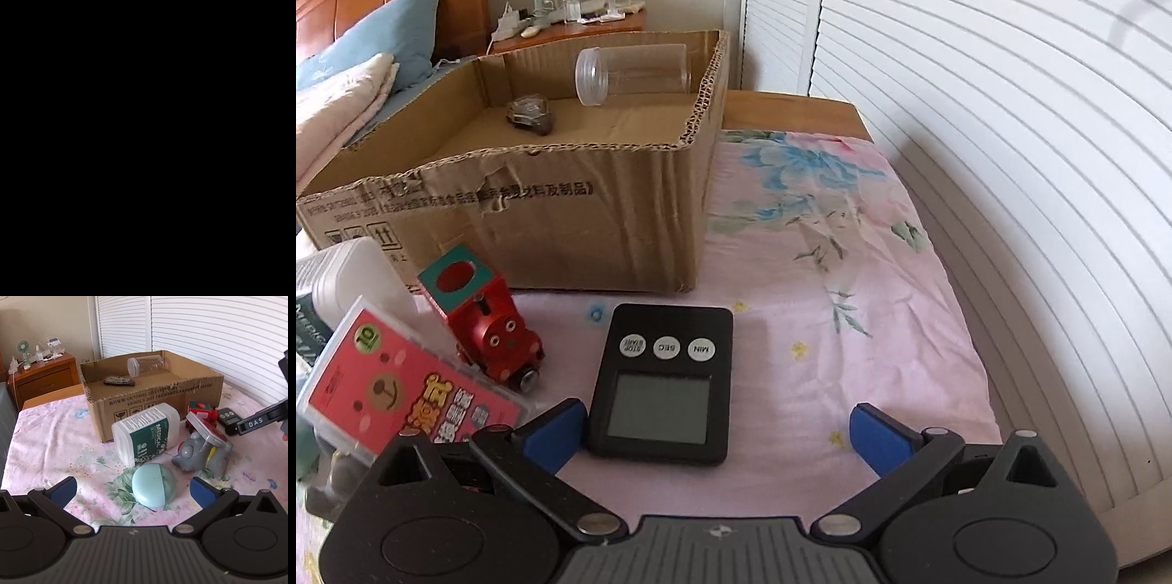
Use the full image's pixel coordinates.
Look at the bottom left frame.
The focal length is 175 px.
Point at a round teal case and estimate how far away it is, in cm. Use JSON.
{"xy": [154, 485], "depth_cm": 18.9}
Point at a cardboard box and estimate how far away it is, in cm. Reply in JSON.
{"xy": [151, 392], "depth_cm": 25.0}
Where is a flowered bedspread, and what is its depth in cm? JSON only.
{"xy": [46, 429], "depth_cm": 31.7}
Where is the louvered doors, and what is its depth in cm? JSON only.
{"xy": [217, 326], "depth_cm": 46.7}
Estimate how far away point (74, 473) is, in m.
0.229
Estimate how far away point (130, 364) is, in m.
0.429
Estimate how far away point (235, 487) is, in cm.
19.6
